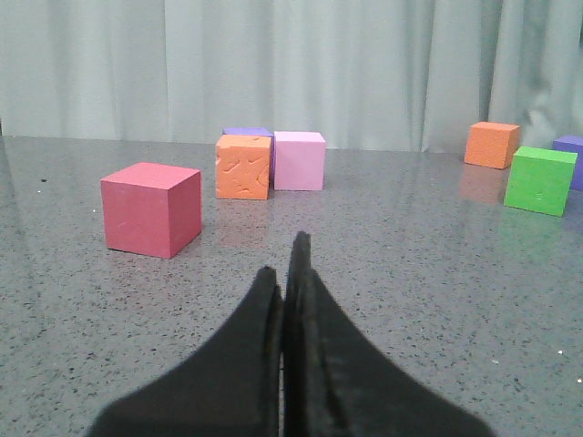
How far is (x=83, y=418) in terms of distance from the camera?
0.696 ft

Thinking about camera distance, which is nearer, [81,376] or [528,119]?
[81,376]

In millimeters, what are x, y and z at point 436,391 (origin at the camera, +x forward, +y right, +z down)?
(238, 76, 102)

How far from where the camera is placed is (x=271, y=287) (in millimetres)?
102

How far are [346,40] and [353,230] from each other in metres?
0.415

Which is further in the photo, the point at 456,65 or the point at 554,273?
the point at 456,65

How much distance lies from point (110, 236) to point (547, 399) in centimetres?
32.6

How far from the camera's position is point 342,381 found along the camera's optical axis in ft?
0.206

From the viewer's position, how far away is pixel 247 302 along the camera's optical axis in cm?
9.4

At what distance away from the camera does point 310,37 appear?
28.87 inches

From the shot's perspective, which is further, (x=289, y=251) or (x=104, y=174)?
(x=104, y=174)

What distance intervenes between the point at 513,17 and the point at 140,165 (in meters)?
0.632

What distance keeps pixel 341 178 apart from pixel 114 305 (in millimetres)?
371

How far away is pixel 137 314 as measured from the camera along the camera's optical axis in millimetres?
293

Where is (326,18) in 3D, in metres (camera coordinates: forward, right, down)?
(0.724, 0.055, -0.290)

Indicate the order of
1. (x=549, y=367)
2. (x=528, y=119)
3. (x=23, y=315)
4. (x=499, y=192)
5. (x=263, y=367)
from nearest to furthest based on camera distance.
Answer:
(x=263, y=367), (x=549, y=367), (x=23, y=315), (x=499, y=192), (x=528, y=119)

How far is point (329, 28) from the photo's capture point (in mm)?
728

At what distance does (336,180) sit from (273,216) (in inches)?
6.40

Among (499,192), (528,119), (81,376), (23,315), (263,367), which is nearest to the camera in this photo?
(263,367)

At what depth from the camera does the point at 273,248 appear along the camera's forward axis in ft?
1.291

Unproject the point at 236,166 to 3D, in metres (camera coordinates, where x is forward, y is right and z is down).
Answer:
(0.499, -0.063, -0.036)

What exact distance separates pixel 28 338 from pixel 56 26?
2.084ft

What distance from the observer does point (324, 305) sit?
0.089m
